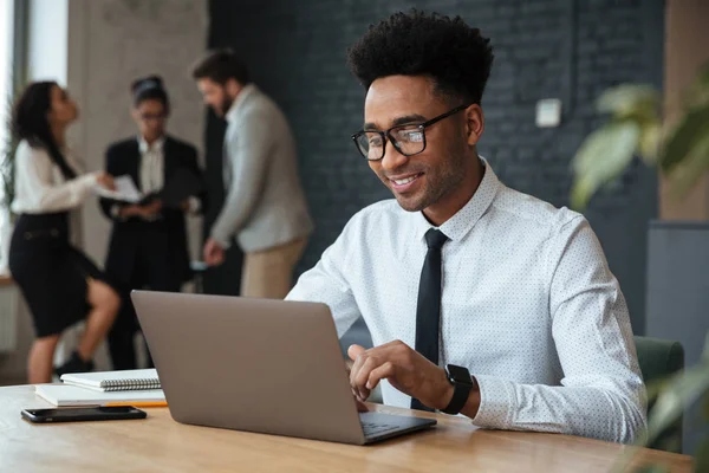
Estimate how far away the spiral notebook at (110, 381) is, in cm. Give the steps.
Edges: (62, 382), (158, 376)
Real size: about 16.4 cm
Size in pixels = sqrt((158 - 62)^2 + (382 - 376)^2) = 96 px
Focal length: about 1000 px
Depth = focal length * real size / size in pixels = 1000 * 16.4 / 96 = 170.8 cm
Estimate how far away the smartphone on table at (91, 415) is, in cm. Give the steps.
Edges: (21, 416), (144, 411)
Real size: about 18.7 cm
Size in pixels = sqrt((144 - 21)^2 + (416 - 411)^2) = 123 px
Depth = focal length * real size / size in pixels = 1000 * 18.7 / 123 = 152.0 cm
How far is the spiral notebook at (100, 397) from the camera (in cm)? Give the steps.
Edges: (36, 395), (165, 396)
Real size: about 21.1 cm
Size in pixels = sqrt((165 - 36)^2 + (396 - 395)^2) = 129 px
Depth = focal length * real size / size in pixels = 1000 * 21.1 / 129 = 163.6 cm
